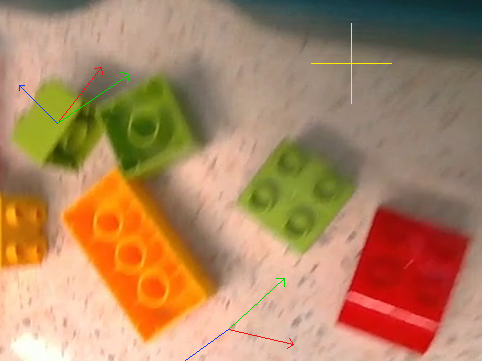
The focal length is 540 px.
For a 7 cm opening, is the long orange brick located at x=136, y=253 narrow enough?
Yes

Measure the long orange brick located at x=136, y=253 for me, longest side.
Somewhere around 6.3 cm.

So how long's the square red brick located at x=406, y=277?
4.4 cm, roughly.

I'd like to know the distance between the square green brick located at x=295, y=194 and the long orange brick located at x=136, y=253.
Somewhere around 6.6 cm.

